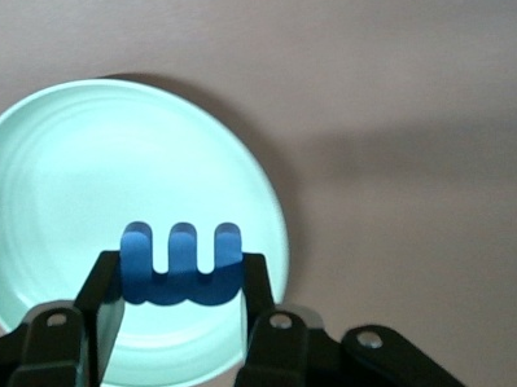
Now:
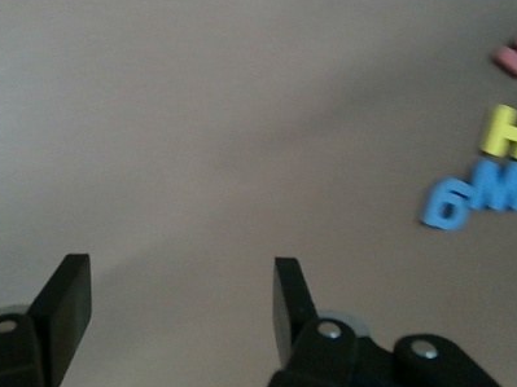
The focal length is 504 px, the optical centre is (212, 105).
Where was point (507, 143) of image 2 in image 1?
out of view
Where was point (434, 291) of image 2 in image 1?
out of view
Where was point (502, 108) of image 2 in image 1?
out of view
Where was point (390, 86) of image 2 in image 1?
out of view
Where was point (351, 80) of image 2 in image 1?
out of view
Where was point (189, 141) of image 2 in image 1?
out of view
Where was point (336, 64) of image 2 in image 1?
out of view
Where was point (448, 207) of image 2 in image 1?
out of view
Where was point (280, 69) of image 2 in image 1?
out of view
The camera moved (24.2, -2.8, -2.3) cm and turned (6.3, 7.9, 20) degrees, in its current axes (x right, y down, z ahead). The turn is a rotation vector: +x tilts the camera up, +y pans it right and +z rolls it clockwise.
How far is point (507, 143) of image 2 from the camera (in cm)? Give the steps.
Same point in image 1: out of view, so can't triangulate
Estimated depth ≈ 31.7 cm
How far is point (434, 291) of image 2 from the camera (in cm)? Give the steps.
Same point in image 1: out of view, so can't triangulate
Estimated depth ≈ 33.0 cm
